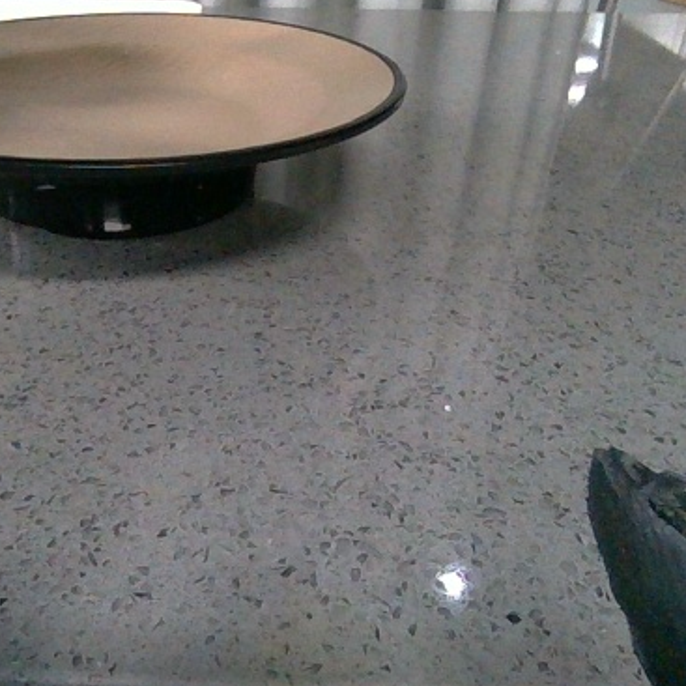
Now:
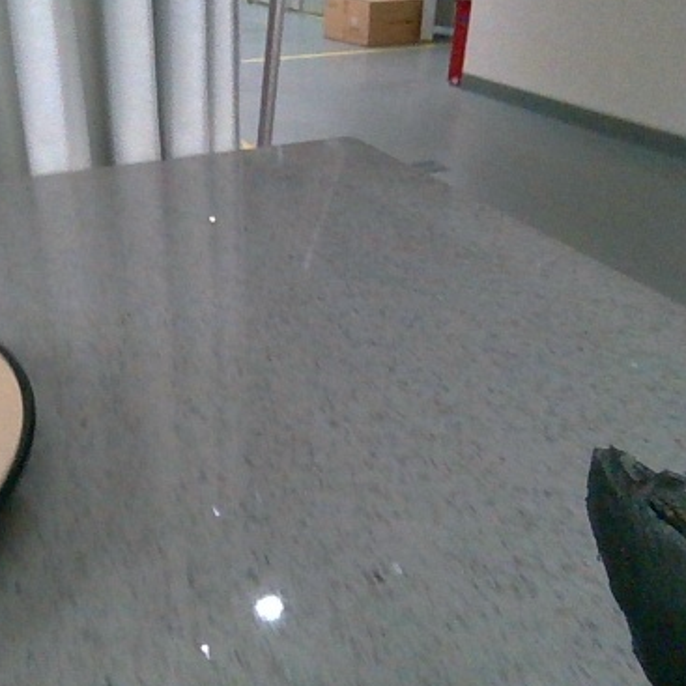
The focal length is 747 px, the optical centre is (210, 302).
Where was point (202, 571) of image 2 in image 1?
[549, 261]
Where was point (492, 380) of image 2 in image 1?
out of view
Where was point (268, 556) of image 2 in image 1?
[624, 266]
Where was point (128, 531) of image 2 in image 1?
[467, 223]
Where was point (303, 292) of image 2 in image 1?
[662, 113]
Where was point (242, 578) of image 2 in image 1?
[595, 273]
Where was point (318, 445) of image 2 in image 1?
[684, 209]
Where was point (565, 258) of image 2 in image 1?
out of view
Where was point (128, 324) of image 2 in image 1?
[462, 106]
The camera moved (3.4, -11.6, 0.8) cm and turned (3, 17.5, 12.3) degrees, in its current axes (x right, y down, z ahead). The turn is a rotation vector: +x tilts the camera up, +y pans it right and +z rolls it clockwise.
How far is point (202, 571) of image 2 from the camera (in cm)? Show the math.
Match in image 1: (549, 261)
Lens distortion: small
Corrected for the turn = (549, 261) rotated by (-3, -17.5, -12.3) degrees = (291, 260)
Parallax in y = 260 - 571 = -311 px
Pixels from centre = 260 - 302 = -42 px
Depth = (focal length · move down - pixels from centre · move ahead) / parallax = (747 · (-11.6) - (-42) · 0.8) / (-311) = (-8665.2 - (-33.6)) / (-311) = -8631.6 / (-311) = 27.8 cm
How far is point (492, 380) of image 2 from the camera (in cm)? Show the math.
Match in image 1: out of view, so can't triangulate
Estimated depth ≈ 38.2 cm
